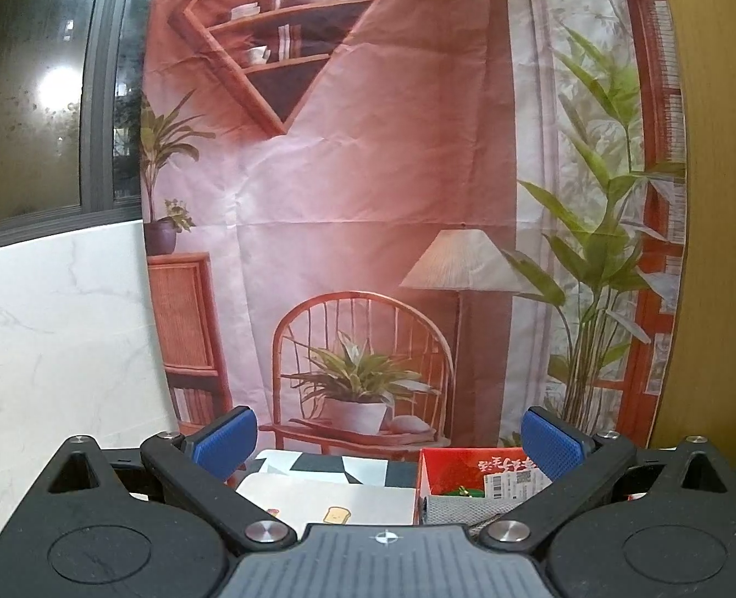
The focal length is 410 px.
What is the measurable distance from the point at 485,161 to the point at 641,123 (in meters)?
0.36

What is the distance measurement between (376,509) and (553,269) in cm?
56.8

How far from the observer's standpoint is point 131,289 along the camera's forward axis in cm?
111.9

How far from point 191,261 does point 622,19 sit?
120.4cm

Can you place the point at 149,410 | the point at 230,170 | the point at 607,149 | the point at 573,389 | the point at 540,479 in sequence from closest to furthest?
the point at 540,479 < the point at 607,149 < the point at 573,389 < the point at 230,170 < the point at 149,410

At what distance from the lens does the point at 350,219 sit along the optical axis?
0.85 metres

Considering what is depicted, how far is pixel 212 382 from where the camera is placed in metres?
1.02

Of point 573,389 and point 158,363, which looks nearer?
point 573,389

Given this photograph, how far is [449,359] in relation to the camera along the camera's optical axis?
0.85 meters

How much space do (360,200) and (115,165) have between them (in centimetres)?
100.4

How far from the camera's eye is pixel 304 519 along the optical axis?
57.6 centimetres

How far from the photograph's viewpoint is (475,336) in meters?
0.83

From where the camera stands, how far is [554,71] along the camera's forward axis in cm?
68.3

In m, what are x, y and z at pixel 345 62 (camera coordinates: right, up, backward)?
(-0.056, 0.525, -0.792)

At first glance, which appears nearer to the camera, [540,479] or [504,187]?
[540,479]

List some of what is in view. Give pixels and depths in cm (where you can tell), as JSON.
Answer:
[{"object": "printed backdrop", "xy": [373, 206], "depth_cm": 83.6}, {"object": "table", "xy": [340, 467], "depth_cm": 74.2}, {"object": "pale mat", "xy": [335, 503], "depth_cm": 62.6}, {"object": "dark window", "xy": [16, 85]}, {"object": "wood panel", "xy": [725, 217], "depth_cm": 58.1}, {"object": "white marble-look wall", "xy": [49, 338], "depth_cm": 91.8}]

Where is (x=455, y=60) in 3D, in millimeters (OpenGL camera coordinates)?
(177, 504, -733)

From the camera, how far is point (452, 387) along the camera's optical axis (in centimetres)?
85.9
